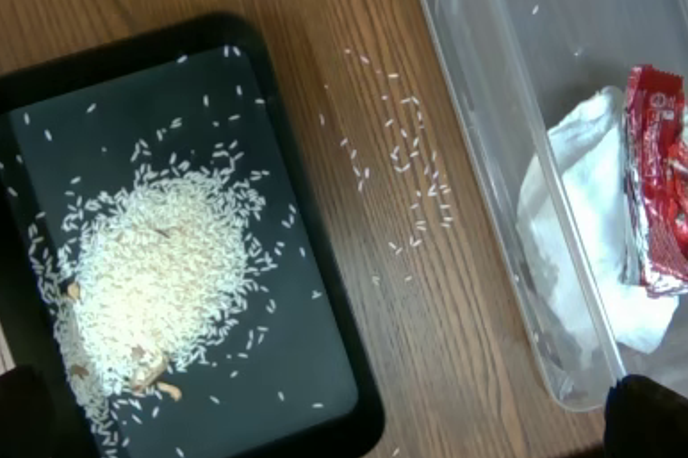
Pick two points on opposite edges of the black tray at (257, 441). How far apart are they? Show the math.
Actual span ≈ 19.3 cm
Opposite edges: (3, 326), (322, 223)
Apparent span = √((322 - 3)² + (326 - 223)²) = 335 px
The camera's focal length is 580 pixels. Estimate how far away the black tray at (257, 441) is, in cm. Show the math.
Distance = focal length × actual span / apparent span = 580 × 19.3 / 335 = 33.4 cm
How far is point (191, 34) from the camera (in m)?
0.342
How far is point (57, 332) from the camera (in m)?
0.352
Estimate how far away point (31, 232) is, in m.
0.350
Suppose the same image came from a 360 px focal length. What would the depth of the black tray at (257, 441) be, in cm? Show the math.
Distance = focal length × actual span / apparent span = 360 × 19.3 / 335 = 20.7 cm
